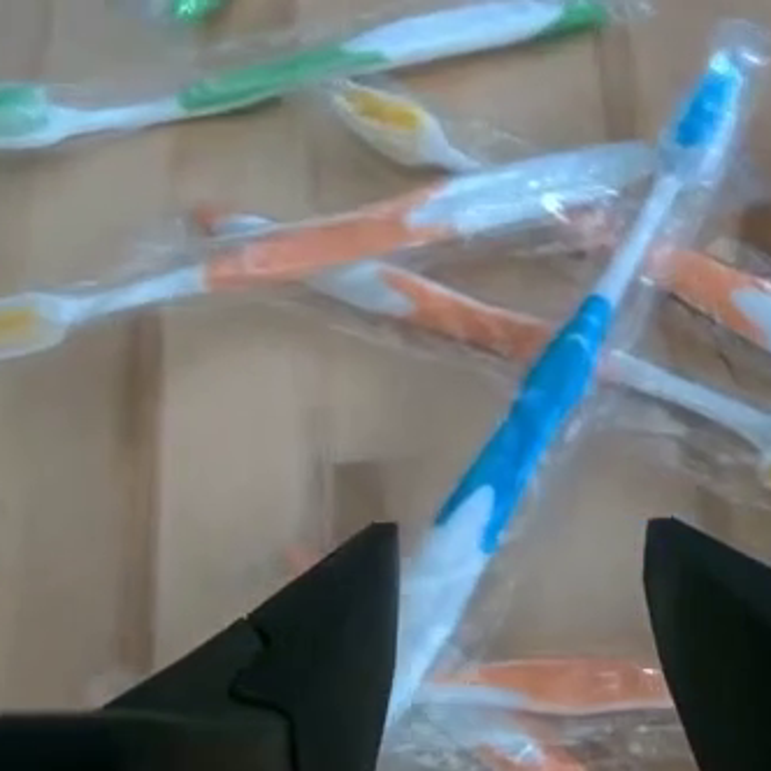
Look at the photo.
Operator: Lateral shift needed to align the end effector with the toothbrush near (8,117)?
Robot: 14.0 centimeters left.
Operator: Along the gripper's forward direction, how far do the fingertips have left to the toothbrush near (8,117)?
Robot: ~13.2 centimeters.
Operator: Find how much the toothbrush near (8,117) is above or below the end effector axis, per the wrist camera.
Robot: 6.2 centimeters up.
